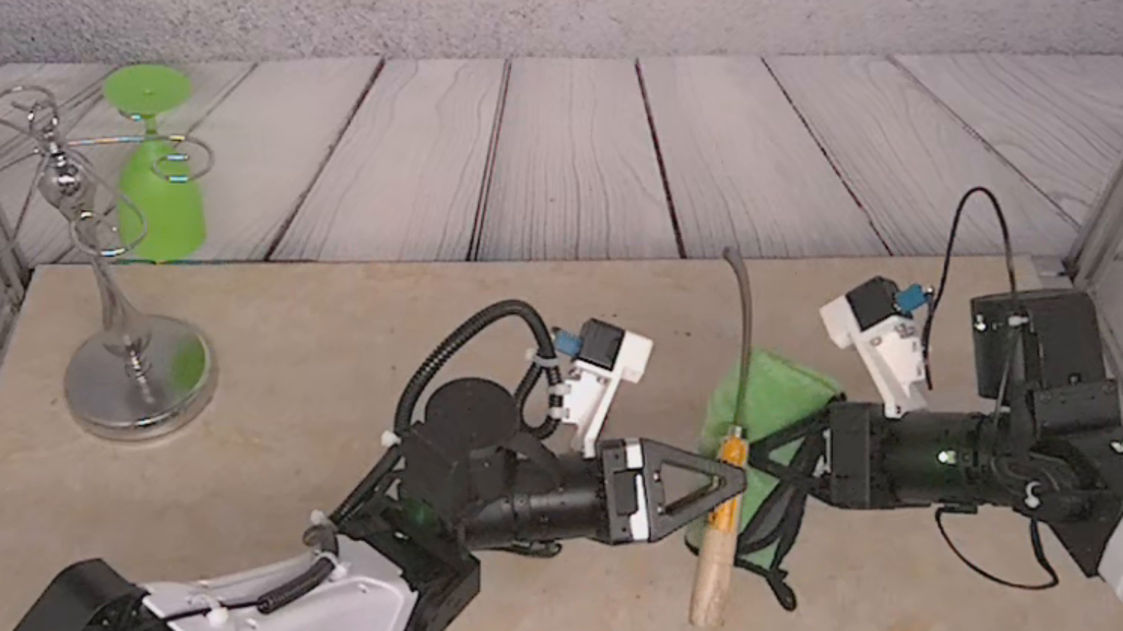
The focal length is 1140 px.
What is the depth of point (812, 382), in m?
0.754
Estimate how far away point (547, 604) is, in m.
0.981
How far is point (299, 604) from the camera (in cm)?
58.1
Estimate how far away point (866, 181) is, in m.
1.196
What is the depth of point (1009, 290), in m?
0.621
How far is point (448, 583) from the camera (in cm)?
68.4
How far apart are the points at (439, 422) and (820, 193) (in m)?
0.695
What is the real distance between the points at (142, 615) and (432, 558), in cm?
21.7
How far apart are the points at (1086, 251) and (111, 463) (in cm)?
104.5
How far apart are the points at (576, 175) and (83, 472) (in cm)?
57.4
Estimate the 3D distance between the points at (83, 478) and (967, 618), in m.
0.808
